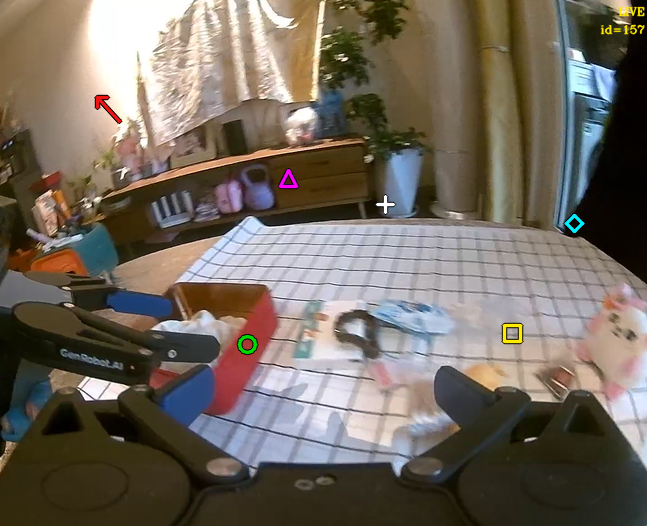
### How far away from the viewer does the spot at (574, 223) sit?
0.66 m.

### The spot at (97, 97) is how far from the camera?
1.80 m.

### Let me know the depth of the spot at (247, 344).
0.40 m.

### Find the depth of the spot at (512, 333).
0.40 m.

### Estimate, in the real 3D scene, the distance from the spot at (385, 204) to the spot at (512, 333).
1.59 m.

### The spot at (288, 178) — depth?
1.82 m.

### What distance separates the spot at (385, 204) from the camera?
1.93 m.

